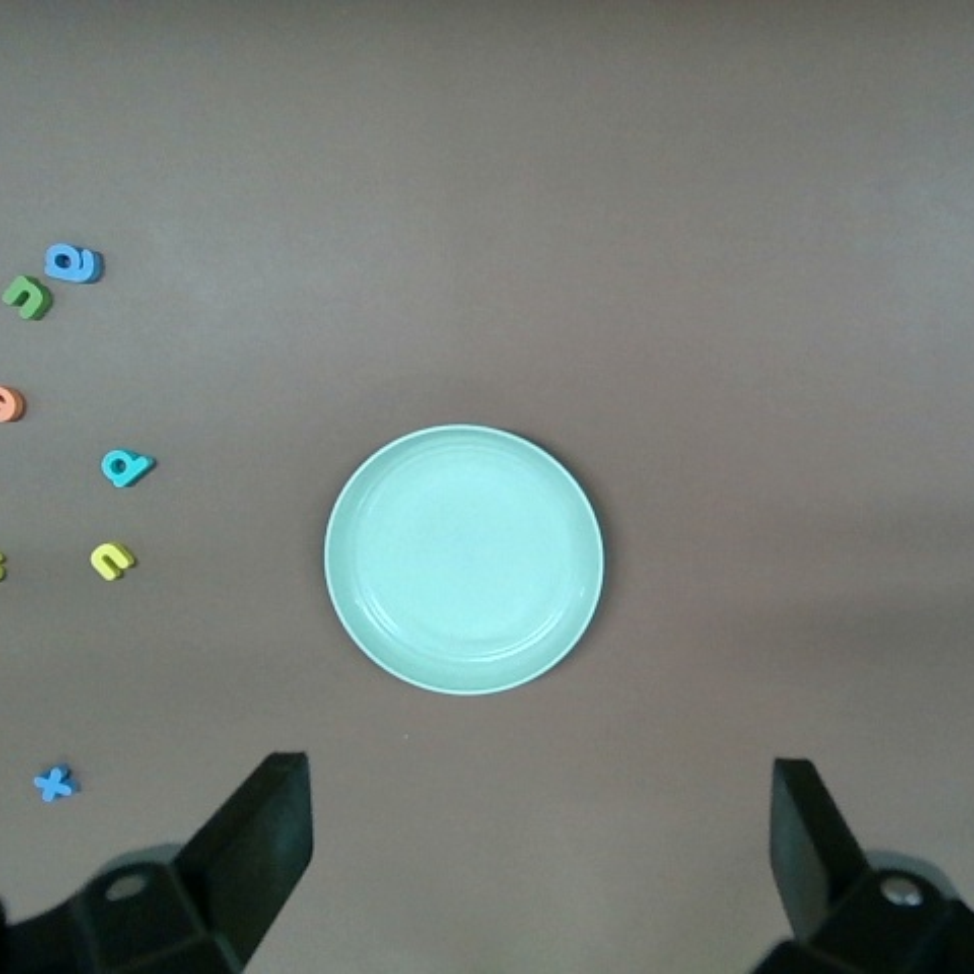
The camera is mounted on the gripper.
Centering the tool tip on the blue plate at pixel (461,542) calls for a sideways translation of 87 mm to the left.
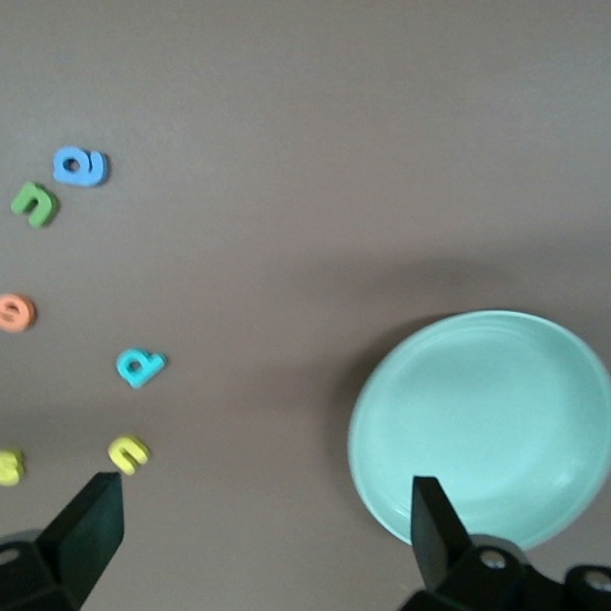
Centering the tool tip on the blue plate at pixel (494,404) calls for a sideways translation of 159 mm to the right.
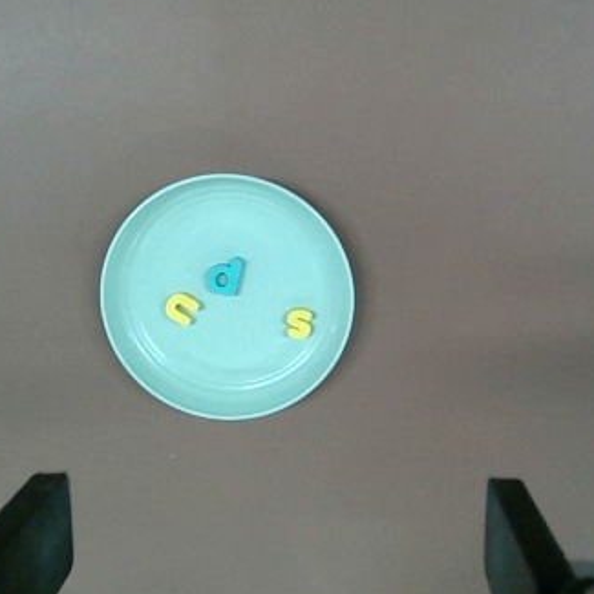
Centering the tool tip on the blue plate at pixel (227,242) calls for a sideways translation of 69 mm to the left.
